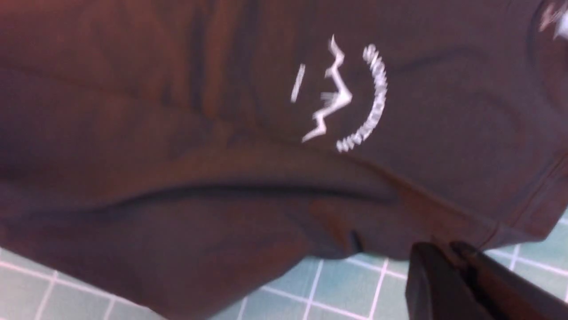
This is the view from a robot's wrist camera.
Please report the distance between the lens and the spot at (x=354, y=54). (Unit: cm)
32.6 centimeters
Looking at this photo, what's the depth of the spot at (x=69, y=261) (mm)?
307 millimeters
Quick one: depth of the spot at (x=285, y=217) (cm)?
31.5 centimeters
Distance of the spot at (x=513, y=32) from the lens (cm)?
33.1 centimeters
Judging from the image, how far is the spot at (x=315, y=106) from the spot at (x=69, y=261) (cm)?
22.4 centimeters
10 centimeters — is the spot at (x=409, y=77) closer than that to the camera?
No
